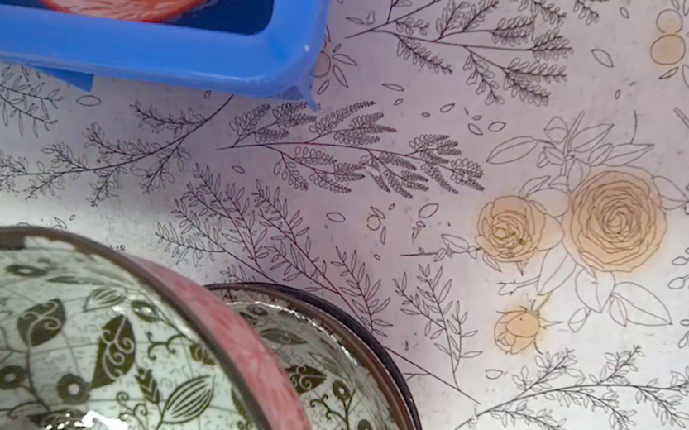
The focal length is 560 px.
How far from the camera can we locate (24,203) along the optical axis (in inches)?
10.06

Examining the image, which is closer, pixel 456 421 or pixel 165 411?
pixel 165 411

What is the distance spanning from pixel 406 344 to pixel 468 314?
0.03 meters

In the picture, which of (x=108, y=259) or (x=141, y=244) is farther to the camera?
(x=141, y=244)

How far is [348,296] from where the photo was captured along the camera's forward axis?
0.24m

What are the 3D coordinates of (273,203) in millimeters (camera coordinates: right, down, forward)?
(-32, -4, 246)

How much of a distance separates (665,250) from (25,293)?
0.23 metres

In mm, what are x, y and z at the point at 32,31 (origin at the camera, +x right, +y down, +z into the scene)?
(-85, -46, 151)

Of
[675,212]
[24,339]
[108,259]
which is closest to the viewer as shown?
[108,259]

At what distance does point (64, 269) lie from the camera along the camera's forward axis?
12.1cm

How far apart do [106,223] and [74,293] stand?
129 millimetres

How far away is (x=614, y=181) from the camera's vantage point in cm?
23.5

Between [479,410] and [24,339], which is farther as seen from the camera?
[479,410]

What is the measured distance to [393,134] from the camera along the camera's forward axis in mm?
243

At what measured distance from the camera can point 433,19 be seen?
0.792ft

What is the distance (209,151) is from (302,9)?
0.12 meters

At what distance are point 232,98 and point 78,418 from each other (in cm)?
14.3

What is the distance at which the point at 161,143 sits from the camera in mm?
250

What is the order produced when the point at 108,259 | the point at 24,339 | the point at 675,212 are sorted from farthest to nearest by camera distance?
1. the point at 675,212
2. the point at 24,339
3. the point at 108,259

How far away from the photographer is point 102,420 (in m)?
0.15

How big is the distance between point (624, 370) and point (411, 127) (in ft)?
0.42

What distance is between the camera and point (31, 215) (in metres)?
0.26

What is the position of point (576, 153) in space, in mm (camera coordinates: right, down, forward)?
(94, -22, 236)
